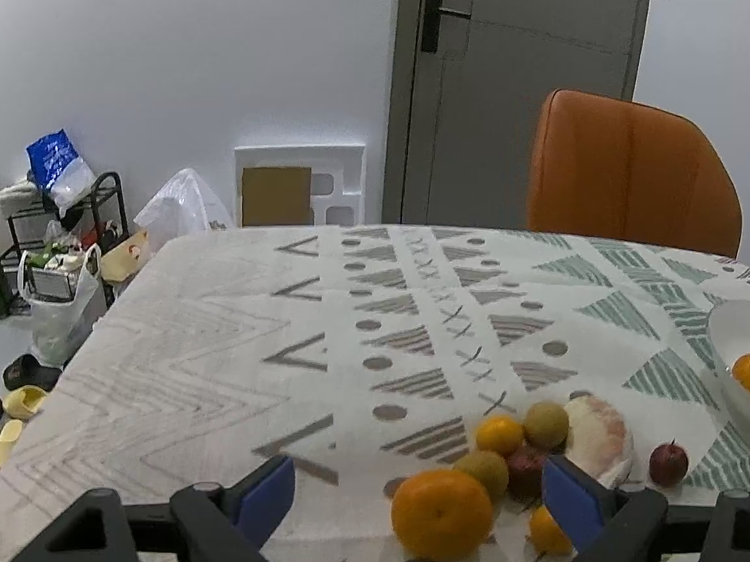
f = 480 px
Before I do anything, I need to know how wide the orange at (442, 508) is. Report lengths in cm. My estimate is 4.3 centimeters.
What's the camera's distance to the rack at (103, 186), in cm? It's about 141.3 centimeters away.
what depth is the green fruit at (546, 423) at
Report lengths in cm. 25.4 centimeters, roughly.
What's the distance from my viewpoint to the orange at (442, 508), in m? Roughly 0.188 meters.
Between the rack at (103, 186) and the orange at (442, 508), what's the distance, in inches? Straight line: 71.6 inches.
